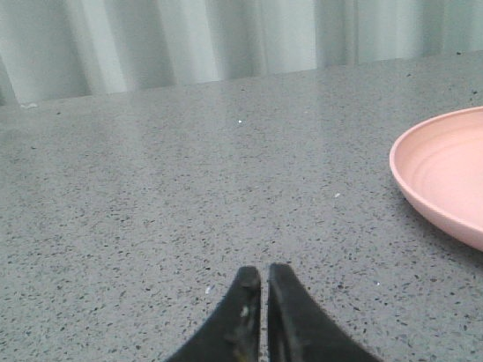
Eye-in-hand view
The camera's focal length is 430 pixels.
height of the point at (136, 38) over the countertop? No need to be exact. It's 3 inches up.
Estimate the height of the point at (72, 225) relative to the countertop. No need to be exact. It's 0 inches up.
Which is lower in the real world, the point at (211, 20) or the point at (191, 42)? The point at (191, 42) is lower.
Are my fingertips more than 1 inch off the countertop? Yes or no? yes
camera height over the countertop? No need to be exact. It's 6 inches up.
